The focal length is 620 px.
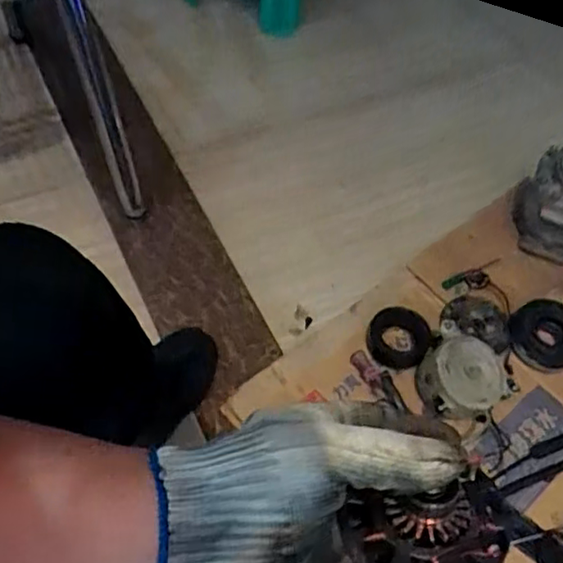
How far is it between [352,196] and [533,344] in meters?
0.38

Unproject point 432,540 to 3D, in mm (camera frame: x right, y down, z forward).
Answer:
(68, 116, 276)

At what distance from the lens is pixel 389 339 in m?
0.94

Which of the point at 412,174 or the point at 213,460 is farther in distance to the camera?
the point at 412,174

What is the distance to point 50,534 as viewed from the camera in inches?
10.02

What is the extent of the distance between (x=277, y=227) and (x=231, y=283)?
0.15 metres

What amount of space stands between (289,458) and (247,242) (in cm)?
82.2

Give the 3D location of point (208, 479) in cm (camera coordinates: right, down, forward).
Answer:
(-3.0, 8.1, 25.4)

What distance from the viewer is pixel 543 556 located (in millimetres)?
736

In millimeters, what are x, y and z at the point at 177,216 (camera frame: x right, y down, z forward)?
(-169, -105, 1017)

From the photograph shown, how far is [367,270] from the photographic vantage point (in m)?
1.01

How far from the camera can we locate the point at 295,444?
259 mm

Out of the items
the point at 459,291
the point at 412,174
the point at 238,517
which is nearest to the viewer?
the point at 238,517

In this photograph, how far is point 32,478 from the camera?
25.7 centimetres

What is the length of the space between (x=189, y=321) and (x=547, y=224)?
0.60m

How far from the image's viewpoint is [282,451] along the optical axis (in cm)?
25.7

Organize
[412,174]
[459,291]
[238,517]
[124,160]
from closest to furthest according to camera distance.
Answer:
[238,517] < [124,160] < [459,291] < [412,174]

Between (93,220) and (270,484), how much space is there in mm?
795

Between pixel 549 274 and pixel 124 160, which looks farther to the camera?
pixel 549 274

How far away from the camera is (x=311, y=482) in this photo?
0.25 metres

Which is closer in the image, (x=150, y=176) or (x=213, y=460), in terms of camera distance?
(x=213, y=460)

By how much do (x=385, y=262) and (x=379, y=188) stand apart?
0.521ft

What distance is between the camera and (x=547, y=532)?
77.0 cm
